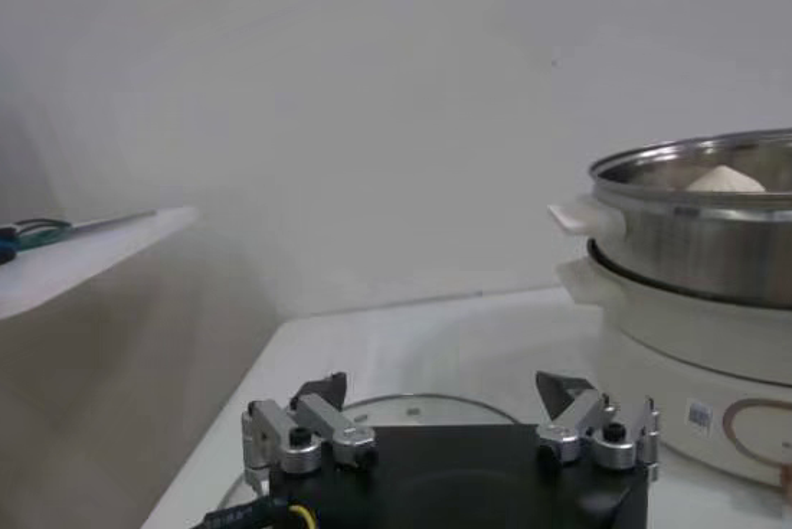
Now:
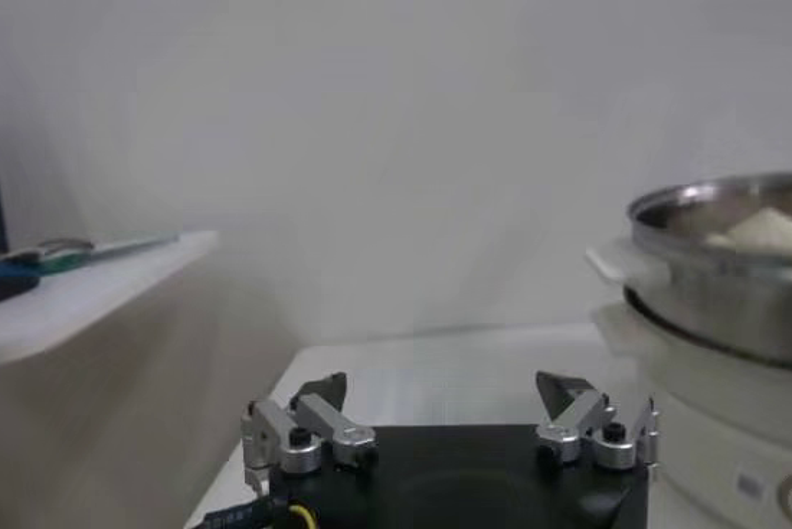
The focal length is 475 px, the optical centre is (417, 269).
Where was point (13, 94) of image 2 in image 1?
out of view
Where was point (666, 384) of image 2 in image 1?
[626, 330]
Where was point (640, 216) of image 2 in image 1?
[601, 174]
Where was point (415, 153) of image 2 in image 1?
[389, 126]
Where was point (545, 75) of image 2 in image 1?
[513, 46]
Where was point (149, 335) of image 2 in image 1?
[130, 315]
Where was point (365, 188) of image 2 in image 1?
[340, 161]
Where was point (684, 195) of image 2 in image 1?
[644, 155]
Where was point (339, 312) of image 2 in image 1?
[319, 285]
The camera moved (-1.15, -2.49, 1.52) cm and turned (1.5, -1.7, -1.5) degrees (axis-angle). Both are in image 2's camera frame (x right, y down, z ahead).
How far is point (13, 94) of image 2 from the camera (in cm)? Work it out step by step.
Match in image 1: out of view, so can't triangulate
Depth ≈ 66.1 cm
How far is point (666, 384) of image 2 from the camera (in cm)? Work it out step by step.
Match in image 1: (626, 330)
Lens distortion: small
With the camera's turn undone = (626, 330) rotated by (-1.5, 1.7, 1.5) degrees = (642, 349)
Parallax in y = 349 - 384 = -35 px
Pixels from centre = 349 - 269 = 80 px
Depth = (focal length * move down - pixels from centre * move ahead) / parallax = (475 * (-2.49) - 80 * 1.52) / (-35) = (-1182.75 - 121.6) / (-35) = -1304.35 / (-35) = 37.3 cm
